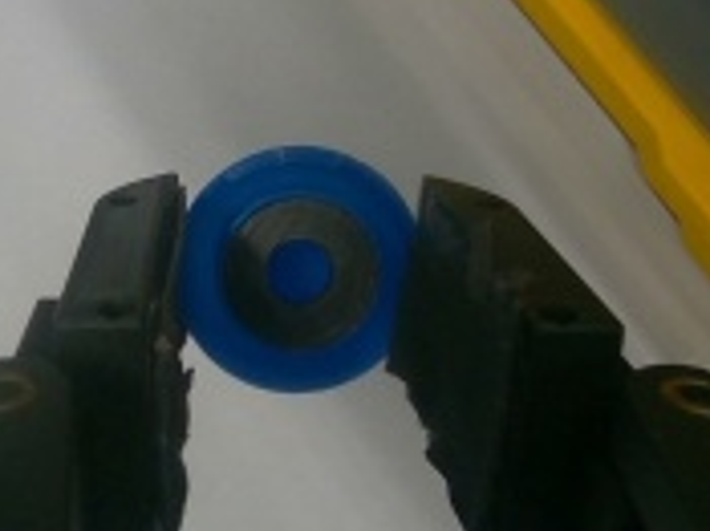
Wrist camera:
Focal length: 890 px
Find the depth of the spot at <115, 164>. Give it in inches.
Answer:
10.7
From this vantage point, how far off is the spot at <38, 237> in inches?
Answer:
10.5
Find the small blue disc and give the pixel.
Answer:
<298, 273>
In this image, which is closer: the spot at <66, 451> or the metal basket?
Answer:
metal basket not visible
